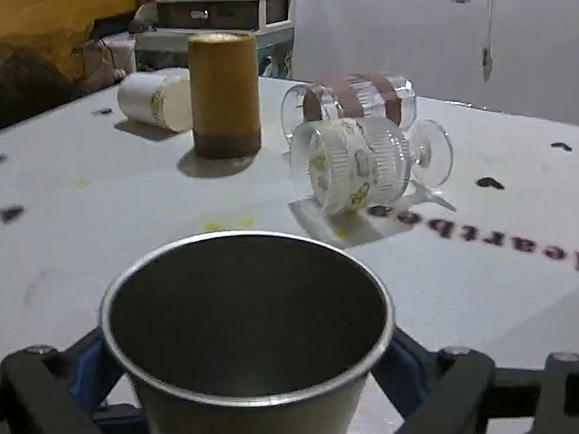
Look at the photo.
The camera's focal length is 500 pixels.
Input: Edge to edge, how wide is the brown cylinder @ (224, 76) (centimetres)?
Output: 6.4 cm or so.
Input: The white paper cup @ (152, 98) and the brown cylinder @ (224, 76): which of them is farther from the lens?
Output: Farther: the white paper cup
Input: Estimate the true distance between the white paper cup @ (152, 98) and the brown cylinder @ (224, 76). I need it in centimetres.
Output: About 12.1 cm, straight-line.
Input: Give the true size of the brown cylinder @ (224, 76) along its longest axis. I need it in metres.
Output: Probably 0.123 m.
